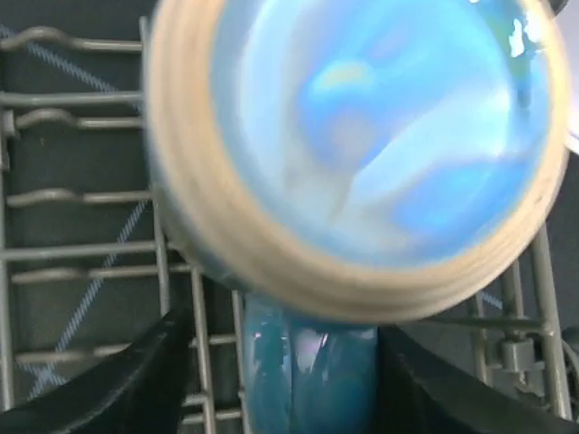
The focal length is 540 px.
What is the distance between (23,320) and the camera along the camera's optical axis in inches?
7.49

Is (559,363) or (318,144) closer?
(318,144)

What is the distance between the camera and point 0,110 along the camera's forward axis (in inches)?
7.85

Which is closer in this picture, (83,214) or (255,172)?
(255,172)

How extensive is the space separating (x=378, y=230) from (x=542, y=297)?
0.223 feet

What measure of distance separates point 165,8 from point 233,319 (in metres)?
0.134

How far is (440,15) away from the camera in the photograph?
102mm

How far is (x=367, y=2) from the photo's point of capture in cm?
9.9

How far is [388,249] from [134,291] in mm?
134

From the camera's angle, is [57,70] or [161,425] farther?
[57,70]

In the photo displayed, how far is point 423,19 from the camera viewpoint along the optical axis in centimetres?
10.1

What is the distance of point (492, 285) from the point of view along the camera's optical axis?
0.236m

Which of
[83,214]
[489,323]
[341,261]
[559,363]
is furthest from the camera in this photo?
[83,214]

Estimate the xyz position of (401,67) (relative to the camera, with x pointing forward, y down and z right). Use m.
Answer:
(0.100, -0.027, 0.020)

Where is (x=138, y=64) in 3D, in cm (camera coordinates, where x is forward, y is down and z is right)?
(21.6, -6.0, -6.0)

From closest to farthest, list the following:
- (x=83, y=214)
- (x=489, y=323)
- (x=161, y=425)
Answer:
1. (x=161, y=425)
2. (x=489, y=323)
3. (x=83, y=214)

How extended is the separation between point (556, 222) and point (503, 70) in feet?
0.566

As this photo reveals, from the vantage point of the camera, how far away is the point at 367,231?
0.299 feet

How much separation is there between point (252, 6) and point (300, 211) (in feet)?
0.121

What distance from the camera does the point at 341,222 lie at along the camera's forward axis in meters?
0.090

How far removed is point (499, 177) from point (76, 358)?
0.158m

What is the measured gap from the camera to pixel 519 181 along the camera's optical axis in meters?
0.098

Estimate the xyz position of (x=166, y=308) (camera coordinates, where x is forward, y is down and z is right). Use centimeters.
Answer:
(20.0, 3.5, -4.6)
